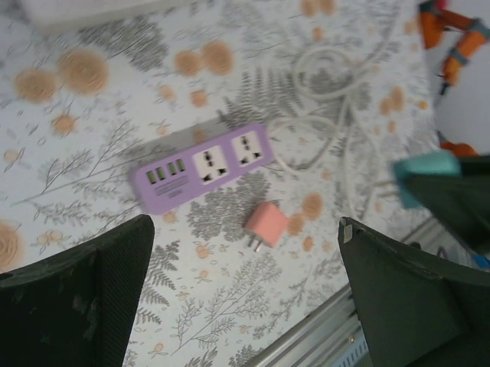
how far ahead along the gripper direction is the plug seen at (x=266, y=225)
Give it in millimeters. Tell me briefly.
113 millimeters along the approach axis.

Can you tell how far the socket strip seen at (x=174, y=180) is from the camera? Give it in millimeters. Tell me briefly.
296 millimeters or so.

Quick one: lateral offset from the jaws to the plug seen at (x=266, y=225)? Give it in millimeters. Tell me briefly.
26 millimeters to the right to line up with the plug seen at (x=266, y=225).

Left or right: which way must the jaws travel to line up with the socket strip seen at (x=174, y=180)? Tell me briefly.
Easy: left.

